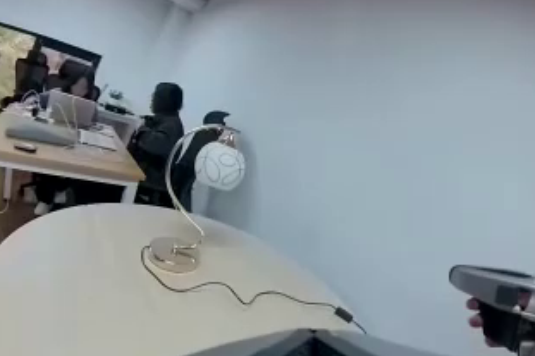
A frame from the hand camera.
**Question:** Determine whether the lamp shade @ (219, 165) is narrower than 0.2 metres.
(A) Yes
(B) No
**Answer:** (A) Yes

